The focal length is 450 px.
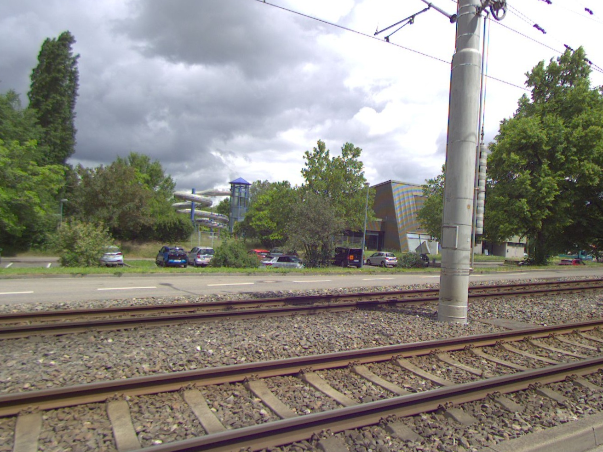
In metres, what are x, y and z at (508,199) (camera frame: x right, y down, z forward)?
(12.15, -1.48, 25.77)

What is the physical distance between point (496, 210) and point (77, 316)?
24.0 m

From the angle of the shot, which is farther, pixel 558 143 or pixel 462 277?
pixel 558 143

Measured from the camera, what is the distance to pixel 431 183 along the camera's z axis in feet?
166

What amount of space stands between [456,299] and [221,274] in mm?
10406

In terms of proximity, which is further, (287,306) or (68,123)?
(68,123)

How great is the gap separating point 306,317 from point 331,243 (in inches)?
766

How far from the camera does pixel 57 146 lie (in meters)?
48.9

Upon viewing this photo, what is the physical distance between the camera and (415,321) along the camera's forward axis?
7342 mm

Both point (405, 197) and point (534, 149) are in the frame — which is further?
point (405, 197)

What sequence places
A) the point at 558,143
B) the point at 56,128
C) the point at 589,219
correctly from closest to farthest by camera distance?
1. the point at 558,143
2. the point at 589,219
3. the point at 56,128

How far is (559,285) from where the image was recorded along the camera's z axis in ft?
40.9

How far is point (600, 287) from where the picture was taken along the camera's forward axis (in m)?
12.9

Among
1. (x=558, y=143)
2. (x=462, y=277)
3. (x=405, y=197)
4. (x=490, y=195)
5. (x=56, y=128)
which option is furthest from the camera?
(x=405, y=197)

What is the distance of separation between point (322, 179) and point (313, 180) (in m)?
1.63

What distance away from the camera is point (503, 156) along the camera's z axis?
25.8 meters

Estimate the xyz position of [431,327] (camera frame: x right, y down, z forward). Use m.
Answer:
(2.10, 1.57, 7.13)

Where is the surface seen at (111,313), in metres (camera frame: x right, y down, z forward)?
(-3.25, 1.45, 7.97)

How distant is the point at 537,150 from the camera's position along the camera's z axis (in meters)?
27.6

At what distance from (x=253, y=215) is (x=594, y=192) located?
3234cm

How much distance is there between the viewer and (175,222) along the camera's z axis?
1939 inches

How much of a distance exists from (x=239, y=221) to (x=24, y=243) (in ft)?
69.0

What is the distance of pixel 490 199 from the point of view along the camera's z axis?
2710 cm
